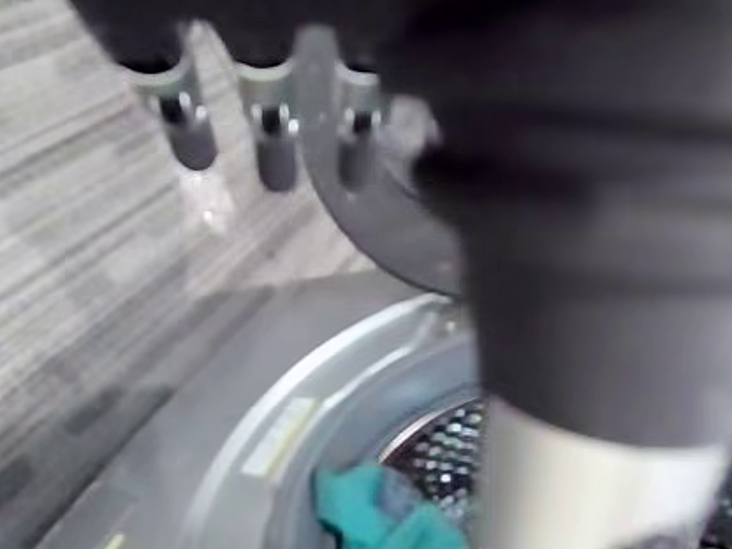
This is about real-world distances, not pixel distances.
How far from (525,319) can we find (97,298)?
24.69 inches

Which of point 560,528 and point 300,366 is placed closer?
point 560,528

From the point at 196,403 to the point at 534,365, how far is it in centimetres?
58.5

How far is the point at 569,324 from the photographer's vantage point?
0.199 feet

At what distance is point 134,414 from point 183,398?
0.226 feet

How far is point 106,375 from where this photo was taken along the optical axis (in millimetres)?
594

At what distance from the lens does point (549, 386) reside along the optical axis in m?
0.065

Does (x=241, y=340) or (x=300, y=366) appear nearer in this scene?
(x=300, y=366)

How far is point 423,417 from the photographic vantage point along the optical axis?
0.516 m

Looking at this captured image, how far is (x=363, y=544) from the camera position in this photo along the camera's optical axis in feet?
1.345

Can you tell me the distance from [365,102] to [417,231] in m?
0.402

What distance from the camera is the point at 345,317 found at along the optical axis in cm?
61.6

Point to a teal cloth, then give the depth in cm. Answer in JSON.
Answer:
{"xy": [389, 537], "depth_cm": 41.4}

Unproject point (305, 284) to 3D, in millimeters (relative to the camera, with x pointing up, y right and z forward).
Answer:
(-12, -88, 746)

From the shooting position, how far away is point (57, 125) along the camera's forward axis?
57.4 centimetres

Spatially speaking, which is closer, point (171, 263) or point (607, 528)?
point (607, 528)

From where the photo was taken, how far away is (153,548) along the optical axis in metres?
0.432

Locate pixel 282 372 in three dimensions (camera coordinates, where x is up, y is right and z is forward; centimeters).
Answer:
(-10.6, -9.3, 57.3)
